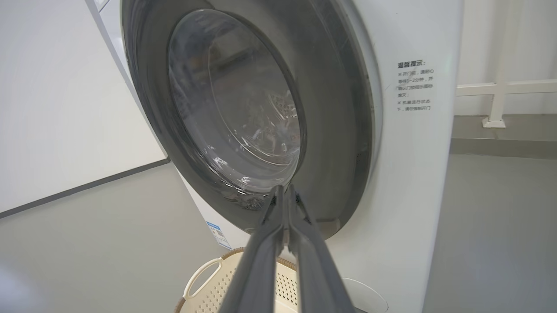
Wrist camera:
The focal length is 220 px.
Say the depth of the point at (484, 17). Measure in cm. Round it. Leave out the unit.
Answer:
66
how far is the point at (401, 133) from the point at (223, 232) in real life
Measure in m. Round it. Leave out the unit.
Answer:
0.55
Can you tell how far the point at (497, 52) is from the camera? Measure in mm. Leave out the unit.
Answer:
688
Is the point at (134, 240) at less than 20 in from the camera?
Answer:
no
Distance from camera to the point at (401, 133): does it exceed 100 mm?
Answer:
yes
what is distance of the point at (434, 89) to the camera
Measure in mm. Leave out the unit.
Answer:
178
